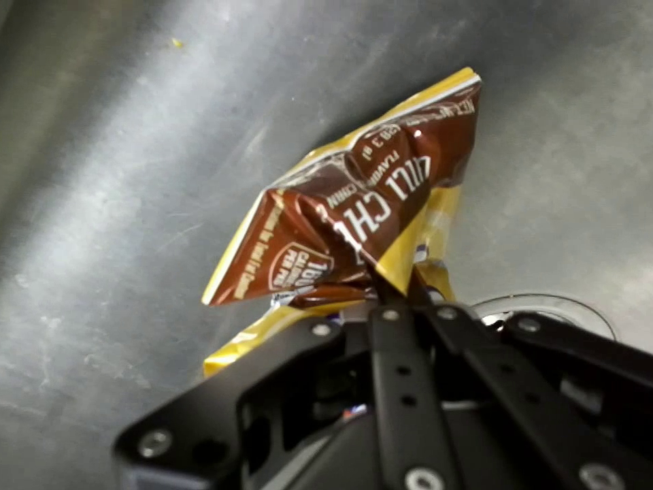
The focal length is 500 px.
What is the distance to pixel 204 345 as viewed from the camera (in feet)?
0.85

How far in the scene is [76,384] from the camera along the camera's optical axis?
0.26 metres

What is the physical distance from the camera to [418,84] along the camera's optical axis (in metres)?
0.19

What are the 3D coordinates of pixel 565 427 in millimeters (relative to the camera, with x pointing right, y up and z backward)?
(38, -29, -82)

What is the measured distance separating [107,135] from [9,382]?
15.2 cm

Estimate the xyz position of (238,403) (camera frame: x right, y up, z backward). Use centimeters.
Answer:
(-1.7, -3.0, -9.4)

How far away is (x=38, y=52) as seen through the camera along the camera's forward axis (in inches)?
6.77

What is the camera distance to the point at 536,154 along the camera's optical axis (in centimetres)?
20.9

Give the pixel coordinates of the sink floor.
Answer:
(65, 286)

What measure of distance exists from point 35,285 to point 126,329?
1.88 inches

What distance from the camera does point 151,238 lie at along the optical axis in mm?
222

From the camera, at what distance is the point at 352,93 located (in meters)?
0.19

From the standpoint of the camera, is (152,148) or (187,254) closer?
(152,148)

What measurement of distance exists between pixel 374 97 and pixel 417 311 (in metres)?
0.10

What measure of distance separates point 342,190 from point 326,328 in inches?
1.58

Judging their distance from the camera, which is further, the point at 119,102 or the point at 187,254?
the point at 187,254

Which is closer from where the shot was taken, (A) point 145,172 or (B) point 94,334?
(A) point 145,172

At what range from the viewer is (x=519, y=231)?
0.23 meters
